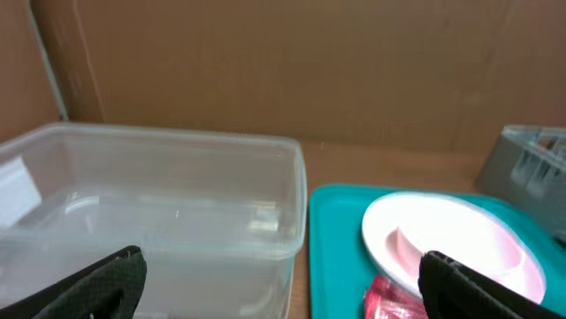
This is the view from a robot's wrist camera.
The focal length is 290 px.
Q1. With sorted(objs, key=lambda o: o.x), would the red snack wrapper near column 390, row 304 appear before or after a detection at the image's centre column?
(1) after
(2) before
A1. 1

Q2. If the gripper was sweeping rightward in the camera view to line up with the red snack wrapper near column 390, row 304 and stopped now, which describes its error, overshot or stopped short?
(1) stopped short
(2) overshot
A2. 1

